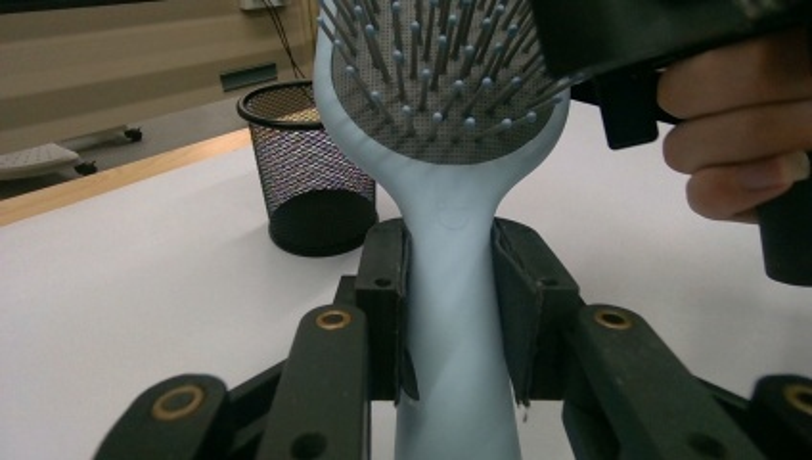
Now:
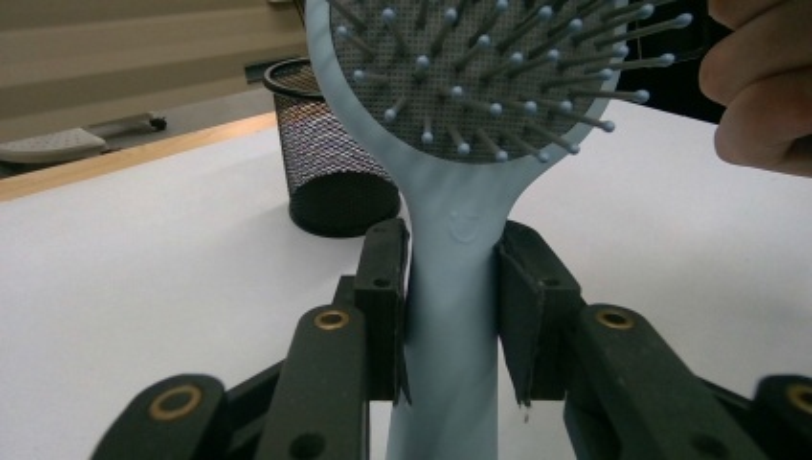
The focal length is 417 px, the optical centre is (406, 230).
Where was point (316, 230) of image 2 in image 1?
[295, 250]
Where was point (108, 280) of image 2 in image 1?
[92, 308]
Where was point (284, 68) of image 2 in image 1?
[259, 93]
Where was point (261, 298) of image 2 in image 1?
[244, 318]
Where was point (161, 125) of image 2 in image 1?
[137, 136]
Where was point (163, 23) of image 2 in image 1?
[135, 35]
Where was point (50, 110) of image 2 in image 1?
[21, 126]
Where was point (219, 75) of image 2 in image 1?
[195, 85]
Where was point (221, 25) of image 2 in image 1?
[194, 35]
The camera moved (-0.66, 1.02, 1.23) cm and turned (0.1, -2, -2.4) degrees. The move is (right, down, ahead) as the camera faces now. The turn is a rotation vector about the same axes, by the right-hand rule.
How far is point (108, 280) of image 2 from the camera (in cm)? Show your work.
In image 1: (92, 308)
Lens distortion: small
With the camera's turn undone = (92, 308) rotated by (-0.1, 2, 2.4) degrees = (111, 294)
Disparity in y = 294 - 280 = 14 px
Pixels from centre = 294 - 230 = 64 px
Depth = (focal length × move down - pixels from centre × move ahead) / disparity = (417 × 1.02 - 64 × 1.23) / 14 = (425.34 - 78.72) / 14 = 346.62 / 14 = 24.8 cm
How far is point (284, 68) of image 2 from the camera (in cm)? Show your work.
In image 1: (259, 93)
Lens distortion: small
With the camera's turn undone = (259, 93) rotated by (-0.1, 2, 2.4) degrees = (281, 90)
Disparity in y = 90 - 68 = 22 px
Pixels from centre = 90 - 230 = -140 px
Depth = (focal length × move down - pixels from centre × move ahead) / disparity = (417 × 1.02 - (-140) × 1.23) / 22 = (425.34 - (-172.2)) / 22 = 597.54 / 22 = 27.2 cm
